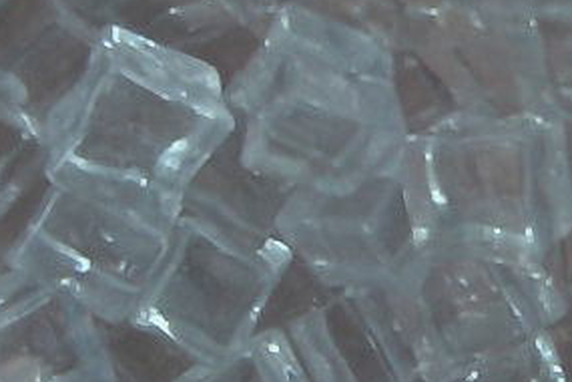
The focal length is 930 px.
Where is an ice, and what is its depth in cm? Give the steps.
Location: (143, 119)
Endpoints: (91, 198), (183, 54)
Span in pixels = sqrt((183 - 91)^2 + (198 - 54)^2) = 171 px
Actual span: about 3.1 cm
Depth = focal length * actual span / span in pixels = 930 * 3.1 / 171 = 16.9 cm
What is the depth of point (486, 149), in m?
0.17
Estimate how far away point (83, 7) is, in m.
0.17
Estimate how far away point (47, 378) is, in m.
0.17
